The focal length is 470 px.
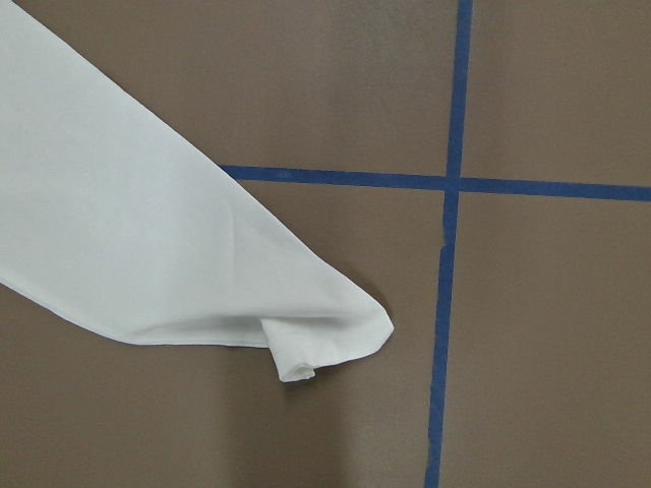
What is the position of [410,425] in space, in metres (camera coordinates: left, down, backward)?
(-0.060, 0.131, -0.337)

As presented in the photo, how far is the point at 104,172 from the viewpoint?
355mm

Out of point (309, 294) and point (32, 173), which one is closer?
point (309, 294)

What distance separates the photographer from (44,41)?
1.180 feet

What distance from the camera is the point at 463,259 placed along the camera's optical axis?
0.33 metres

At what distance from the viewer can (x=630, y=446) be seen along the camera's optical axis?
1.059 ft

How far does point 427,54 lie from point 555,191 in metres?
0.13

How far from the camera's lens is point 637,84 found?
0.32 m

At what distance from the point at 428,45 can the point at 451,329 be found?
0.20 m

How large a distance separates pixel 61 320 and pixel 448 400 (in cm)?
29.5

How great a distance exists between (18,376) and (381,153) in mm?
325

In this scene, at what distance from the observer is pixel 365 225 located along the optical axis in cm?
33.9

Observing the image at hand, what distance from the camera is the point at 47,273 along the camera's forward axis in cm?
36.0

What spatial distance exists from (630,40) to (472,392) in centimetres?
26.7

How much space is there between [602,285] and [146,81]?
359 mm

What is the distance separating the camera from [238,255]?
344 millimetres

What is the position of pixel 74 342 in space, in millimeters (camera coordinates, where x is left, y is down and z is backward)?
(192, 76, -358)

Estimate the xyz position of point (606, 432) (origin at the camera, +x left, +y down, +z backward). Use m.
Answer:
(-0.194, 0.132, -0.324)

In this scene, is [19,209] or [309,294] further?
[19,209]

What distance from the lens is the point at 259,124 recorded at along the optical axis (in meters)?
0.34

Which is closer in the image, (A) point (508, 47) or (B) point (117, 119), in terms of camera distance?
(A) point (508, 47)
